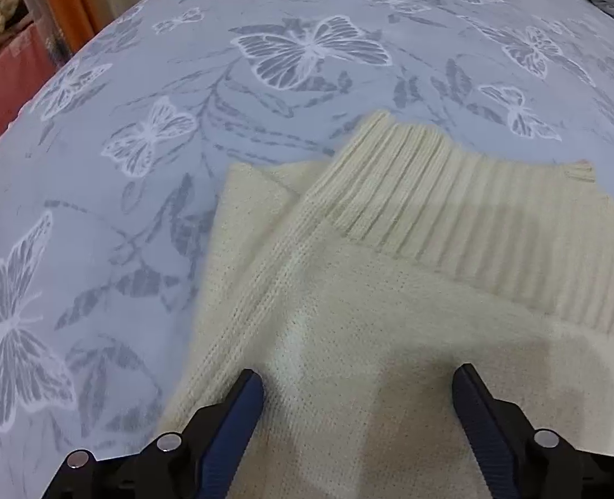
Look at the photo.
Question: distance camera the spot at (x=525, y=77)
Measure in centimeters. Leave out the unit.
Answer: 24.4

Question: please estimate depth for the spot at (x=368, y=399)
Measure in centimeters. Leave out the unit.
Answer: 11.6

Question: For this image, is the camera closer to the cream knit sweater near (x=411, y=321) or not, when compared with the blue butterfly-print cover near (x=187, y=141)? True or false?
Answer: True

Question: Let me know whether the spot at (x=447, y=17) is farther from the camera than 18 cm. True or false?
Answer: True

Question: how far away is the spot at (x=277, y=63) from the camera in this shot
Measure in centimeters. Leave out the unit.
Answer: 24.4

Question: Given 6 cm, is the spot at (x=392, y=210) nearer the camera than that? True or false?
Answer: False

